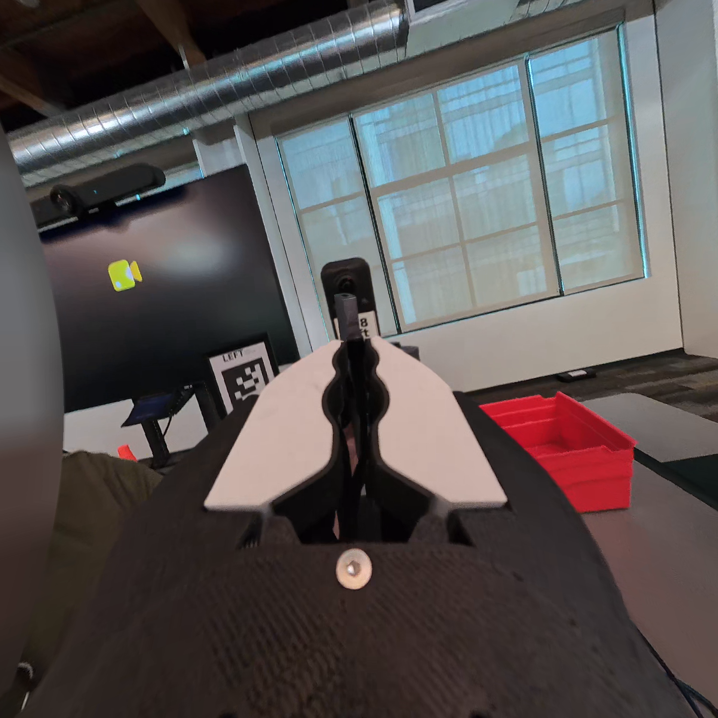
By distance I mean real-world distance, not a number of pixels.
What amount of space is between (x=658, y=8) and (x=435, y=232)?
2.251 m

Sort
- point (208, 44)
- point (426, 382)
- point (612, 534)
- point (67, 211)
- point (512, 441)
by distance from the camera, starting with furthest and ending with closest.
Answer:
point (208, 44), point (67, 211), point (612, 534), point (426, 382), point (512, 441)

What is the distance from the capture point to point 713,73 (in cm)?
208.5

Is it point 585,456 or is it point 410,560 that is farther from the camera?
point 585,456

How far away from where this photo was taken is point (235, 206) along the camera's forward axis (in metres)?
1.428

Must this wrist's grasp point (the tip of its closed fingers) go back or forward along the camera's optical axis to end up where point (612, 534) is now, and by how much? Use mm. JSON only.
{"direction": "forward", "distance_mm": 237}

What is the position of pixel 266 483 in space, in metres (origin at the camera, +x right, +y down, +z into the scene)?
(-0.021, 0.028, 0.068)

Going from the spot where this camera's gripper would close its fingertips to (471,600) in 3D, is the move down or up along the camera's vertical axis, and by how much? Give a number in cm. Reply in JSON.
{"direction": "down", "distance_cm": 4.4}

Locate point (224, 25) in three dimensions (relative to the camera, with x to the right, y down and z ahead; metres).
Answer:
(-1.017, -2.530, 2.286)

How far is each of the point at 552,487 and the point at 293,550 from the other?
0.057m

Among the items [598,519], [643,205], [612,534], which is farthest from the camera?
[643,205]

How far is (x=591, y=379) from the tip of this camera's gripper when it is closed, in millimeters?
3297

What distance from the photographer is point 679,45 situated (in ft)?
7.367

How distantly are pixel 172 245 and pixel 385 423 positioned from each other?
1.783 meters

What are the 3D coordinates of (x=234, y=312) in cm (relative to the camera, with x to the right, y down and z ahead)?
(-63.0, -23.8, 152.6)

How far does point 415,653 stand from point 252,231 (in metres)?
1.627

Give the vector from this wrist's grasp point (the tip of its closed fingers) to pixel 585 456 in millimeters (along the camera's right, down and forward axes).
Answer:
(298, 135, 249)

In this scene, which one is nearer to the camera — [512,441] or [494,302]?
[512,441]

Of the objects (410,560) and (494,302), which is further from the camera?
(494,302)

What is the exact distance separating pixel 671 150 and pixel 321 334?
3330 mm

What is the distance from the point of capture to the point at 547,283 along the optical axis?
9.317 ft

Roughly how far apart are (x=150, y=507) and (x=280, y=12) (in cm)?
347.0

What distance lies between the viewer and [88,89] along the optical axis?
2463mm

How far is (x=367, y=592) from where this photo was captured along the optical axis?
4.7 centimetres

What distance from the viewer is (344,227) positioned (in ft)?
9.541

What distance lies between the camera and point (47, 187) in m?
2.601

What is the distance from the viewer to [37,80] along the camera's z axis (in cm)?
220.1
